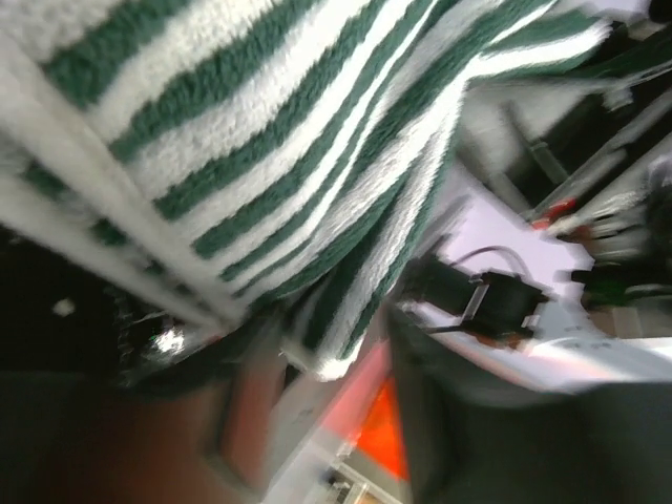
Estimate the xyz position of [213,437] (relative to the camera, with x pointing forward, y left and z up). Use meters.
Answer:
(0.060, 0.018, -0.027)

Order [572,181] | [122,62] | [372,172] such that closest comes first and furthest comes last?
1. [122,62]
2. [372,172]
3. [572,181]

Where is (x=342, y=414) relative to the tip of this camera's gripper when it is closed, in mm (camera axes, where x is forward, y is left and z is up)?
(339, -8, -170)

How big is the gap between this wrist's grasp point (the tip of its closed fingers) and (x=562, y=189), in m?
0.119

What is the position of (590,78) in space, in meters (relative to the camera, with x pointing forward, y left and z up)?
(0.165, -0.103, 0.072)

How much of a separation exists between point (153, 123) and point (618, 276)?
31.9 cm

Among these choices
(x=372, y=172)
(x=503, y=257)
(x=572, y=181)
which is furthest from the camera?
(x=503, y=257)

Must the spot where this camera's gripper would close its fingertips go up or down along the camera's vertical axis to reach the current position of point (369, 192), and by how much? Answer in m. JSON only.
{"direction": "up", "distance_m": 0.038}

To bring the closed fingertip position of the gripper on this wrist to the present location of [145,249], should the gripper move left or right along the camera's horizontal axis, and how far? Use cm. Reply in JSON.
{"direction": "left", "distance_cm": 3.7}

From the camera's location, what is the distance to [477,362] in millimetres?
87

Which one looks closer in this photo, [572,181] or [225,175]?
[225,175]

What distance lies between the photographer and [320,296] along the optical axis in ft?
0.444

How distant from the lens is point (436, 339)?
101 mm

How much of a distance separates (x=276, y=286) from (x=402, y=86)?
0.225ft

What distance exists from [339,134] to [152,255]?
0.052 m

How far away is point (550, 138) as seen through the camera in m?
0.177

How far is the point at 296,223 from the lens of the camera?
10.8cm

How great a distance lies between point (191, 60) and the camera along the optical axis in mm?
63

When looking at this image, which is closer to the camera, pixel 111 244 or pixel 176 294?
pixel 111 244

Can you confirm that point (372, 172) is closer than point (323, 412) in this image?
Yes

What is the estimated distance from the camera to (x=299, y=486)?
0.468 meters

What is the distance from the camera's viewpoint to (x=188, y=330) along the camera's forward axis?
119 millimetres

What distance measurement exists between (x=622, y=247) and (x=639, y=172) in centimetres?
9.5

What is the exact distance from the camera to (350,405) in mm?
506

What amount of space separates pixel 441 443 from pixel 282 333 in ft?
0.257

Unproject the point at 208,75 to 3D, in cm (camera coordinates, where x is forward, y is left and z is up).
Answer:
(6.6, 2.1, 2.9)

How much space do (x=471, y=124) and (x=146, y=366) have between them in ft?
0.477
